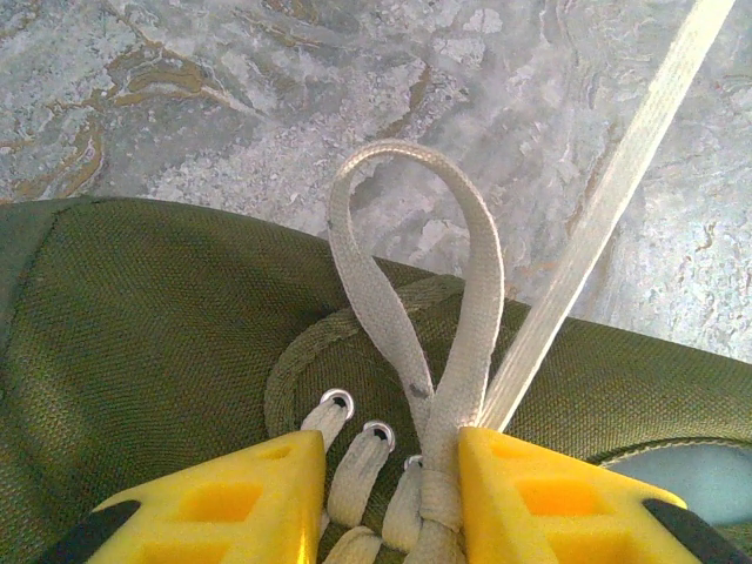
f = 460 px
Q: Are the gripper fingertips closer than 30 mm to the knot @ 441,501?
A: yes
